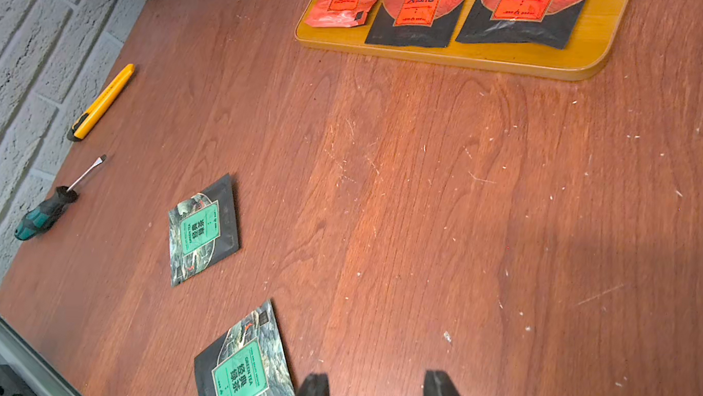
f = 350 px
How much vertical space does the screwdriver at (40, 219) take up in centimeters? 1.8
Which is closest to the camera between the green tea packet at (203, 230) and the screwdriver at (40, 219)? green tea packet
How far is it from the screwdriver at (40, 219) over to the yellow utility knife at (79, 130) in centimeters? 14.2
